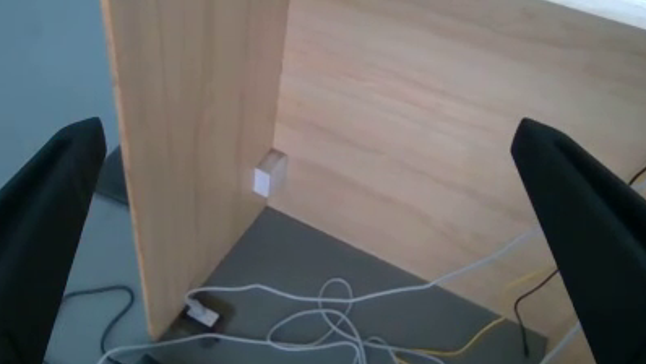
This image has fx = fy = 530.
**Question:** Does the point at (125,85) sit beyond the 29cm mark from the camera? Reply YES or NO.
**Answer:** YES

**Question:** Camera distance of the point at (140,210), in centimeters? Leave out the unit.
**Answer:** 83.5

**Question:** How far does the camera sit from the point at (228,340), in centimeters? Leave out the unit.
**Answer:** 115.4

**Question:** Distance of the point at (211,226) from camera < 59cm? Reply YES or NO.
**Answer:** NO

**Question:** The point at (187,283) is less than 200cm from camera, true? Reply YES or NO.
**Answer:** YES

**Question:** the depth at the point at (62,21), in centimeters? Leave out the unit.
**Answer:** 180.6

